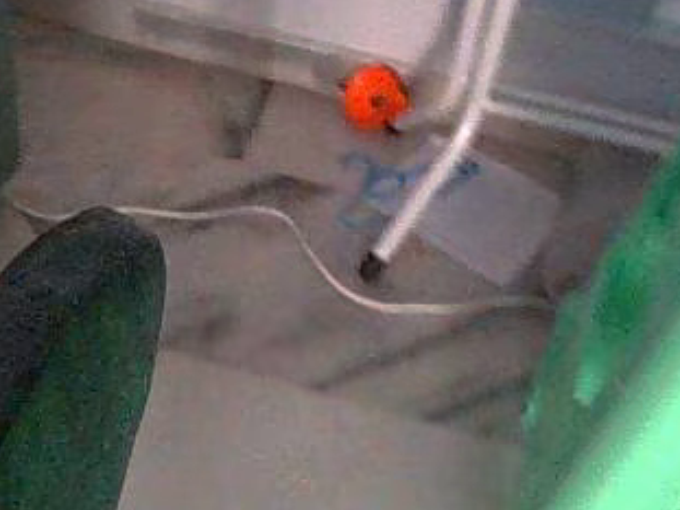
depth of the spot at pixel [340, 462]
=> around 88.1 cm
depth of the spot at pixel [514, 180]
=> around 113.1 cm
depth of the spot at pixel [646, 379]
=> around 48.1 cm
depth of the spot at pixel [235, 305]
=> around 99.1 cm
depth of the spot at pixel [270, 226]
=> around 106.5 cm
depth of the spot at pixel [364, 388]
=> around 93.2 cm
